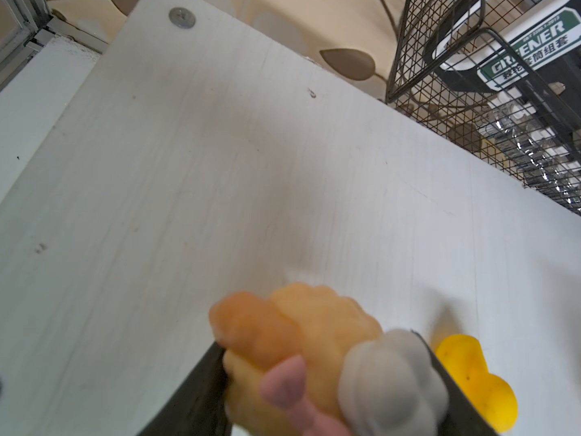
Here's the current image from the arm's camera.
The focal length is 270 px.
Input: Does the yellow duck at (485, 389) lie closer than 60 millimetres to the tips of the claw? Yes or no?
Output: No.
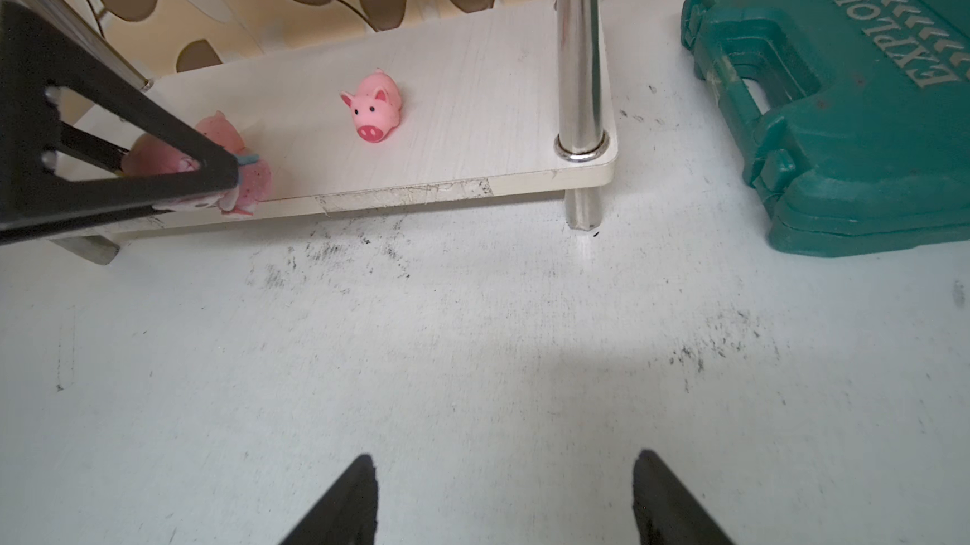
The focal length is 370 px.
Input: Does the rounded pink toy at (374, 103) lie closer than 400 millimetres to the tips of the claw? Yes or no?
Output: Yes.
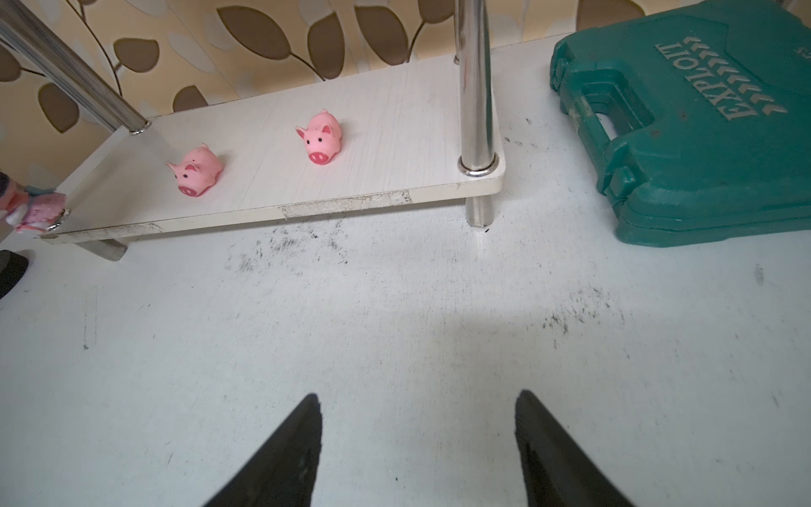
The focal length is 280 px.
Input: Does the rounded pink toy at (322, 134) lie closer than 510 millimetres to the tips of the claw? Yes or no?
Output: Yes.
